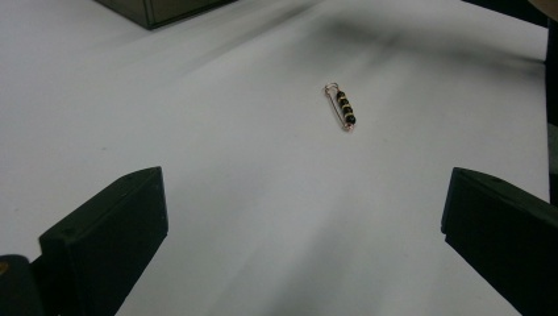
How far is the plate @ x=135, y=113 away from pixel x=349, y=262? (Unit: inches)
Plate not visible.
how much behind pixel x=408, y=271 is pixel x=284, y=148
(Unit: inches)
About 1.8 inches.
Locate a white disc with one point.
Can't see any white disc.
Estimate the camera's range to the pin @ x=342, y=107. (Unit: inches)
About 9.0 inches.
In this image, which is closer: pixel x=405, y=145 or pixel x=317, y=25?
Pixel x=405, y=145.
